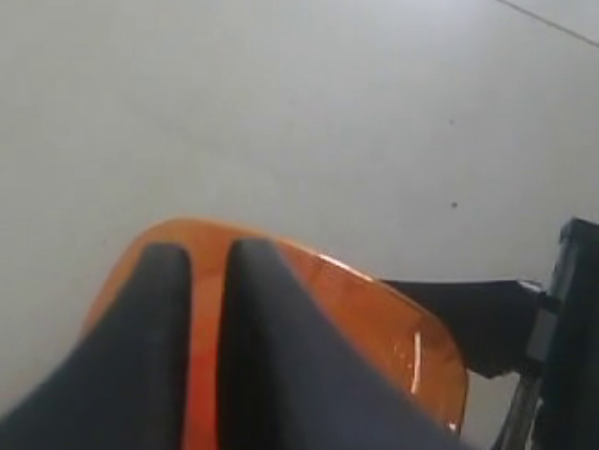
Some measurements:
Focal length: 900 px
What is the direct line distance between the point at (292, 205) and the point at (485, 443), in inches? Roughly 5.6in.
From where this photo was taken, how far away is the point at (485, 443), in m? Roughly 0.429m.
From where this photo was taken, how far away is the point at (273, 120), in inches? It's 19.6in away.
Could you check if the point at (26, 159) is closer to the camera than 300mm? no
